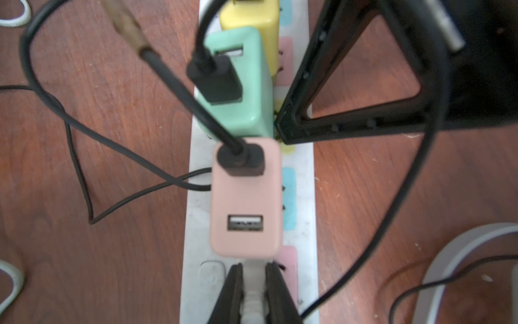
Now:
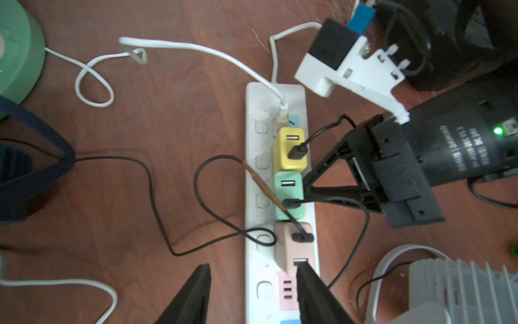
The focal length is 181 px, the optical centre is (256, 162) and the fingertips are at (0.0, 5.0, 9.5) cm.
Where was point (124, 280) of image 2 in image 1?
[33, 257]
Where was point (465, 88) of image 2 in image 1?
out of view
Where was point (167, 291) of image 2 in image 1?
[86, 276]
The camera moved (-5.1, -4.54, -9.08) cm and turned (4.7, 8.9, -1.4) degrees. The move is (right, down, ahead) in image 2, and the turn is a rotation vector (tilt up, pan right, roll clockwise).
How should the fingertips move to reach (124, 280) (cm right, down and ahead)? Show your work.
Same point in image 1: (33, 257)
Lens distortion: small
Corrected for the turn = (33, 257) rotated by (-4.7, -8.9, 1.4) degrees = (-77, 298)
Shift in x = -77 - 124 = -201 px
Pixels from centre = -77 - 256 = -333 px
Depth = (focal length * move right - pixels from centre * move ahead) / shift = (181 * (-5.1) - (-333) * (-9.08)) / (-201) = (-923.1 - 3023.64) / (-201) = -3946.74 / (-201) = 19.6 cm
Right of the camera: about -14.3 cm
Down from the camera: about 12.0 cm
From the fingertips = (right, down, depth) - fingertips = (-14.3, 12.0, 19.6) - (0.0, 5.0, 9.5) = (-14.3, 7.0, 10.1) cm
Between the fingers? no
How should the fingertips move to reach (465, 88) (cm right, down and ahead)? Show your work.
Same point in image 1: out of view, so can't triangulate
Depth: about 12.0 cm
Right of the camera: about 13.9 cm
Down from the camera: about -4.6 cm
From the fingertips = (right, down, depth) - fingertips = (13.9, -4.6, 12.0) - (0.0, 5.0, 9.5) = (13.9, -9.6, 2.5) cm
Between the fingers? no
